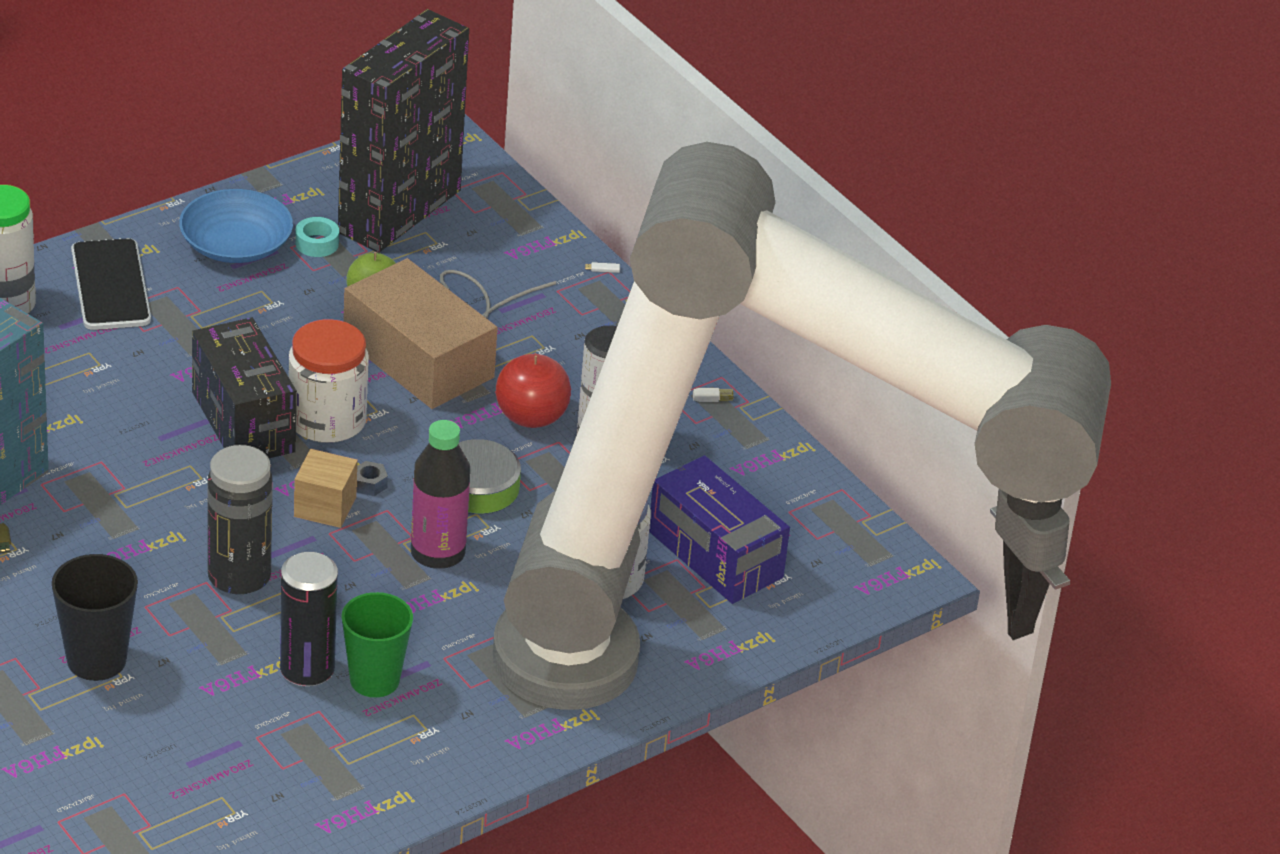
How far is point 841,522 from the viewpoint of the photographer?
12.719ft

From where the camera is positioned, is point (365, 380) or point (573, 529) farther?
point (365, 380)

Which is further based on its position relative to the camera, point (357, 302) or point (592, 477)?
point (357, 302)

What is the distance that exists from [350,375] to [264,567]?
25.1 centimetres

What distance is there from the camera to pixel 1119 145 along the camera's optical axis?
18.309ft

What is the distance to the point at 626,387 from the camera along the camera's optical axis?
3.407 meters

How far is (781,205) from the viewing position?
404.6 cm

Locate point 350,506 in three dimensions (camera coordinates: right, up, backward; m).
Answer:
(-0.294, -0.081, -3.834)

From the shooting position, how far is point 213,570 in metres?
3.714

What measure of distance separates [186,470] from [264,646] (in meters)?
0.272

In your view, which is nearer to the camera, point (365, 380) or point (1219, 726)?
point (365, 380)

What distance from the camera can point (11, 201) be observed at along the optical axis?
155.71 inches

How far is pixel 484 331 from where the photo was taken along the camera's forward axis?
3.960 meters

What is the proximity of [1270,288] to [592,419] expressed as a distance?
211.2cm

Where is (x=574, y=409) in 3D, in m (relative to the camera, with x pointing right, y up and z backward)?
(-0.069, 0.018, -3.983)

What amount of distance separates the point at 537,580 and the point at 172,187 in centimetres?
193.1

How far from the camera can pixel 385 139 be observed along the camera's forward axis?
4068mm
